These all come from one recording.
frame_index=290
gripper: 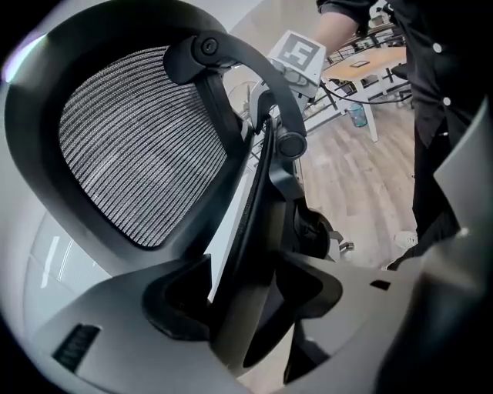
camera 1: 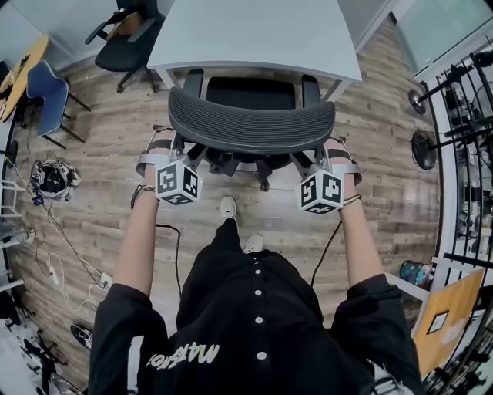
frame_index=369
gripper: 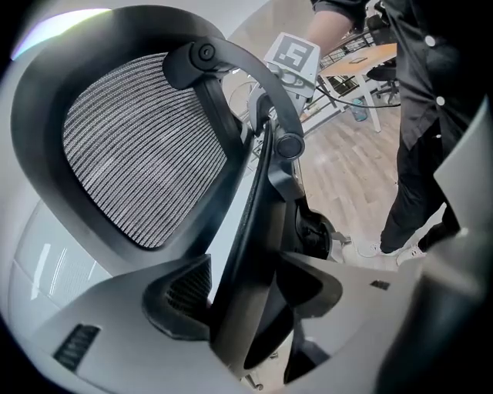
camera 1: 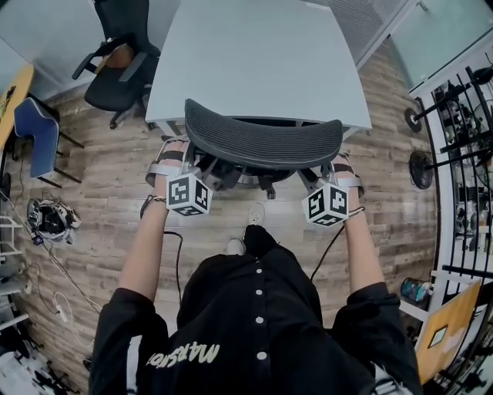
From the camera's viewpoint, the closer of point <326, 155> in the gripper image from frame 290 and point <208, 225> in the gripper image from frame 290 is point <208, 225> in the gripper image from frame 290.
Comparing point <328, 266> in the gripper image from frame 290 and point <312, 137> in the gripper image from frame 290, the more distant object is point <312, 137> in the gripper image from frame 290.
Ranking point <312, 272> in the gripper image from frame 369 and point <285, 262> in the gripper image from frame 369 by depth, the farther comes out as point <285, 262> in the gripper image from frame 369.
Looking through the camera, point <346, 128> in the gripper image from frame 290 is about 43 inches away.
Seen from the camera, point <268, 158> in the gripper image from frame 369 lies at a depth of 5 inches.
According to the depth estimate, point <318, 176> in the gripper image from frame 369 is 43 inches from the camera.
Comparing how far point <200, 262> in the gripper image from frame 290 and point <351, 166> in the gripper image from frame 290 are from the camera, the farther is point <351, 166> in the gripper image from frame 290.
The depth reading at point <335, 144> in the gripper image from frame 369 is 44 inches.
